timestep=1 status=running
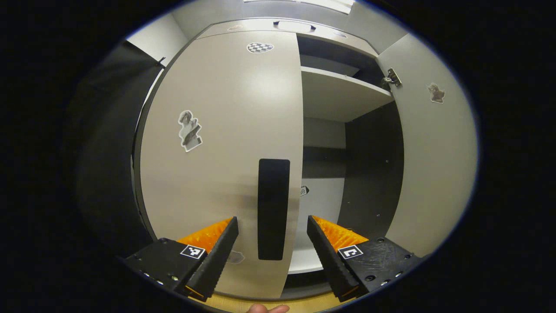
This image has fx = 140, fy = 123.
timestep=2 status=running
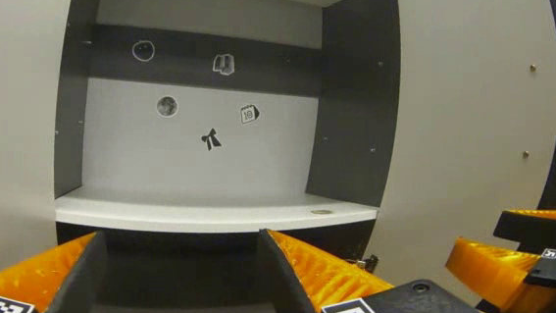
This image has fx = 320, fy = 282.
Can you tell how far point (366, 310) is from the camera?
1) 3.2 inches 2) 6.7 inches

1)

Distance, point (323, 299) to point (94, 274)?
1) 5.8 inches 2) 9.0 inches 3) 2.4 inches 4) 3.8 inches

4)

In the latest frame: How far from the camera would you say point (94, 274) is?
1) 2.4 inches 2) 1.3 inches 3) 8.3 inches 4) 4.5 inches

4)

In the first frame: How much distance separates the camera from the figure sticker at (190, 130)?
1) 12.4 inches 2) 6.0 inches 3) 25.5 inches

2)

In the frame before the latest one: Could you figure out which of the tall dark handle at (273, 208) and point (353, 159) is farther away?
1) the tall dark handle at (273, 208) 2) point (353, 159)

2)

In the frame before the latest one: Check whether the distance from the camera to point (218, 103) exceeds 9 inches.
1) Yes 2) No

2)

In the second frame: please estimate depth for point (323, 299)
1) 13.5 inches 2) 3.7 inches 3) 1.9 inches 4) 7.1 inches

2)

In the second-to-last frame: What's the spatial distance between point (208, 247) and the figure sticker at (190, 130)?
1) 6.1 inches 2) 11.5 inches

1)

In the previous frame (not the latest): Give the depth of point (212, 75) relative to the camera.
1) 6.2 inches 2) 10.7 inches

1)

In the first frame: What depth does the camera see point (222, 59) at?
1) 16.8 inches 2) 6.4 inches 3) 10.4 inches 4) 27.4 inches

2)

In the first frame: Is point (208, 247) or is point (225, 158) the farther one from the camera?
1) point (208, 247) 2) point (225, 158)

2)

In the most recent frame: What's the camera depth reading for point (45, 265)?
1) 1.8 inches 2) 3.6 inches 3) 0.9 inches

2)

